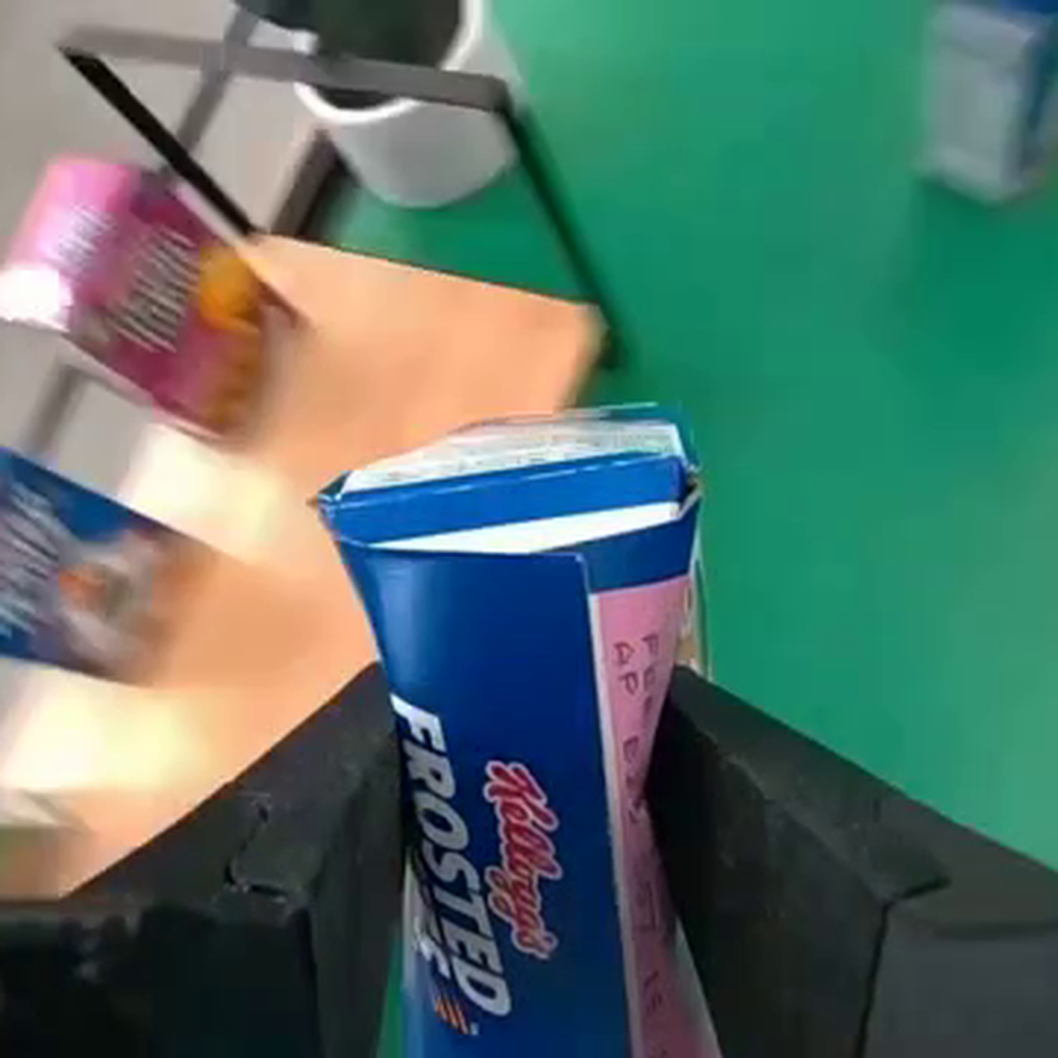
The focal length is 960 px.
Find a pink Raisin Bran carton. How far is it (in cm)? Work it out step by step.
Position in the image: (124, 277)
Endpoints: (104, 370), (193, 214)
Apparent size = √((193 - 104)² + (370 - 214)²) = 180 px
Actual size ≈ 7.2 cm
Distance = focal length × actual size / apparent size = 960 × 7.2 / 180 = 38.4 cm
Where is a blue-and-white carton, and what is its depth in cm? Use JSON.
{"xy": [515, 530], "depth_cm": 8.4}
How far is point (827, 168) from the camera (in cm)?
42.4
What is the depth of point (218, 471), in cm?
44.8
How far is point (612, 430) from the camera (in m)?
0.101
